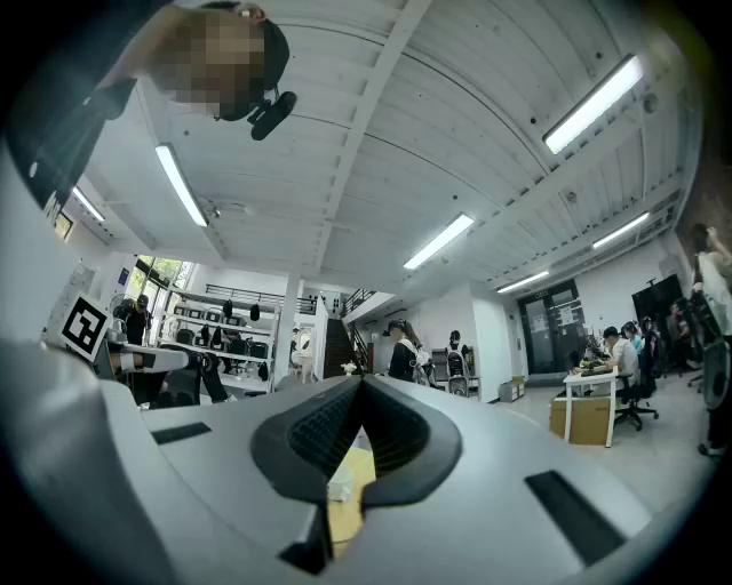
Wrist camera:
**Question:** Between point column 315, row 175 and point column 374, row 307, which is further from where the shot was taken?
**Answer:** That would be point column 374, row 307.

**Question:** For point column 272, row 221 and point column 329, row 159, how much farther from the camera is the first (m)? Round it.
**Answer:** Just about 0.8 m.

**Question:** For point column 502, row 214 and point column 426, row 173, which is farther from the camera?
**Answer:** Point column 502, row 214 lies farther out.

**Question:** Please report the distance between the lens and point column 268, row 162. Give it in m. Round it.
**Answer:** Estimated at 1.5 m.

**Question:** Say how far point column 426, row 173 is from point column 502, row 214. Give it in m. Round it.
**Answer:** Best guess: 1.3 m.

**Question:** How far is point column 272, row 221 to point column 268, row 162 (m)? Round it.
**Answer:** They're about 1.0 m apart.

